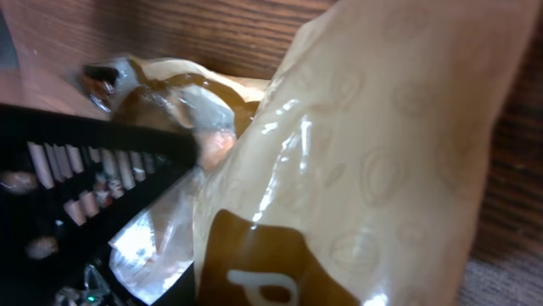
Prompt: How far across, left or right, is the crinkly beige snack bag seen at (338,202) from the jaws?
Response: About 1.9 cm to the right, I think.

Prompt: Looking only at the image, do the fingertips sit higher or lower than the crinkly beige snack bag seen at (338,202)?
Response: In the image, the fingertips appear lower than the crinkly beige snack bag seen at (338,202).

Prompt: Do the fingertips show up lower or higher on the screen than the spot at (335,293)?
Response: In the picture, the fingertips appear higher than the spot at (335,293).

